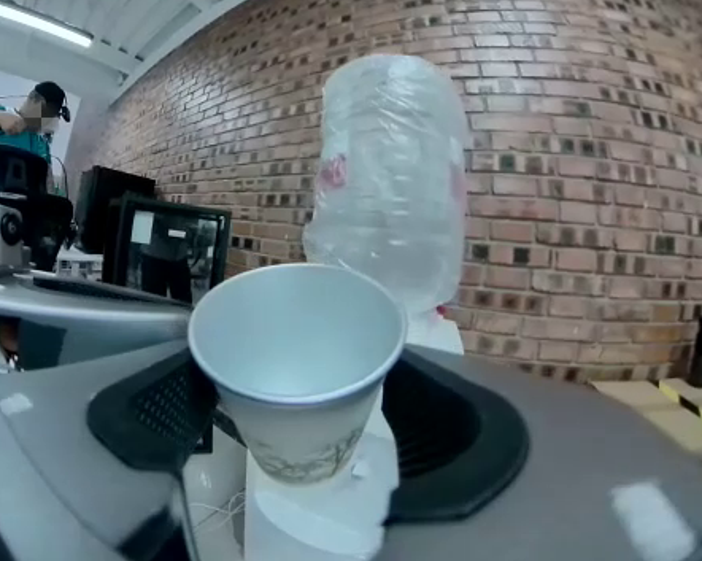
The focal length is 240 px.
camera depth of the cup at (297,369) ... 11 centimeters
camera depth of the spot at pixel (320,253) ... 35 centimeters
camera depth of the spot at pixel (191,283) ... 71 centimeters
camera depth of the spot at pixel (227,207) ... 88 centimeters
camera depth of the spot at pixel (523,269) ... 57 centimeters
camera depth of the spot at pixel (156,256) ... 63 centimeters
